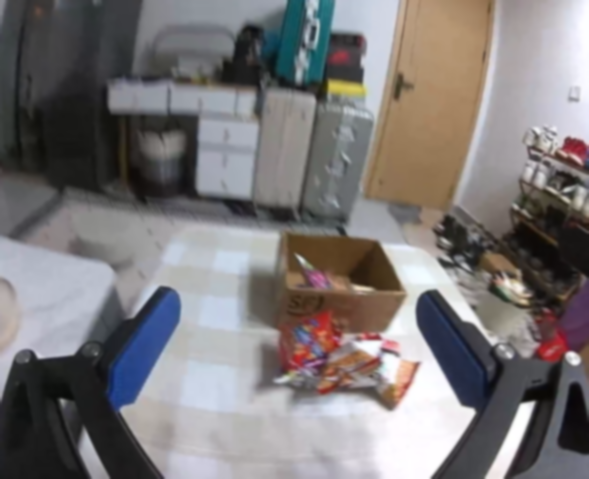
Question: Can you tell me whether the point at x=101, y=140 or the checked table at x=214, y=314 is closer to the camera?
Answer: the checked table at x=214, y=314

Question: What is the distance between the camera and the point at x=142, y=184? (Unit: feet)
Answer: 6 ft

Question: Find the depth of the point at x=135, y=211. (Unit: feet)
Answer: 6 ft

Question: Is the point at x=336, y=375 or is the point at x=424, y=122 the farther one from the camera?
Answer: the point at x=424, y=122

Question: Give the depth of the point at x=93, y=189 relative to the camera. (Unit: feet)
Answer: 6 ft

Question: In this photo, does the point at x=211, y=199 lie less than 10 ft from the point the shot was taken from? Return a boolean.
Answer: true

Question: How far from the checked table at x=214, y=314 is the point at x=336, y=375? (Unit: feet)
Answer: 1 ft

